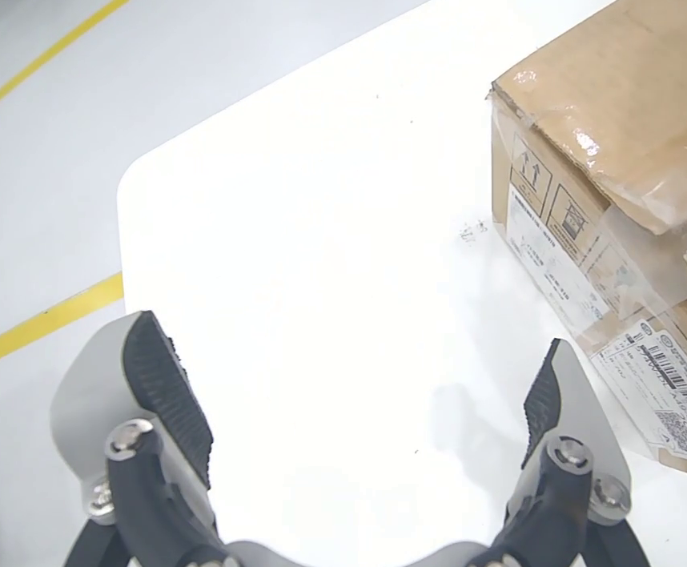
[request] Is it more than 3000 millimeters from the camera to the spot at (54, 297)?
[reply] No.
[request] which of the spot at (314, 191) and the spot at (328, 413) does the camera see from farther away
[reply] The spot at (314, 191).
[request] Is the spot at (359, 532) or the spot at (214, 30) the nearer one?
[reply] The spot at (359, 532).
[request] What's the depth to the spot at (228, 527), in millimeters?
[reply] 353 millimeters.
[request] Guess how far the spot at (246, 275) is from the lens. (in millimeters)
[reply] 427 millimeters.
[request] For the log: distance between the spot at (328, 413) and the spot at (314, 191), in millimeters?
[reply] 235 millimeters.
